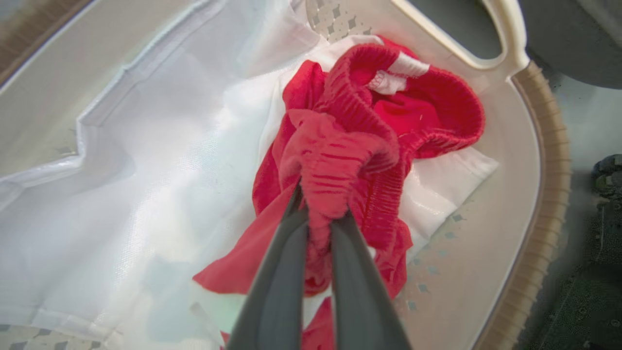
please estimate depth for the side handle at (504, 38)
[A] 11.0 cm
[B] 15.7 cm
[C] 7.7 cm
[A] 11.0 cm
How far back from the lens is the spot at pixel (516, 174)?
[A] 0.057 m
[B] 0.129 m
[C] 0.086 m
[B] 0.129 m
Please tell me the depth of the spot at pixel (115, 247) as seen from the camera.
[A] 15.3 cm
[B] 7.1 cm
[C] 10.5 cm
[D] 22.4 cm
[A] 15.3 cm
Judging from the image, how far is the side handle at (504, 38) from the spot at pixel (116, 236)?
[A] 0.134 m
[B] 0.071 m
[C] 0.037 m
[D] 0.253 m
[D] 0.253 m
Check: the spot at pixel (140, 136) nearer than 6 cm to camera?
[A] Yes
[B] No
[B] No
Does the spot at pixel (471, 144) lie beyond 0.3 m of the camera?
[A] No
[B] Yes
[A] No
